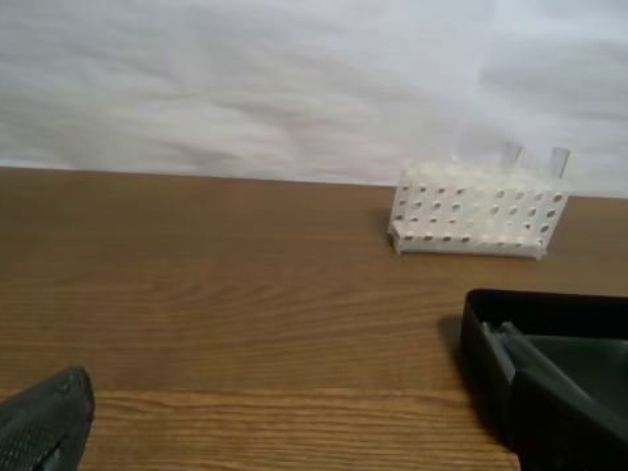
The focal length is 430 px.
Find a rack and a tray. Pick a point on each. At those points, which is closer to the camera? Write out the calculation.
Rack: at (479, 210), depth ~ 46.8 cm
Tray: at (568, 305), depth ~ 36.3 cm
Depths: 36.3 < 46.8
Closer: tray
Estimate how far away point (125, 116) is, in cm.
58.2
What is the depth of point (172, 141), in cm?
60.1
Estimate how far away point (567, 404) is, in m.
0.07
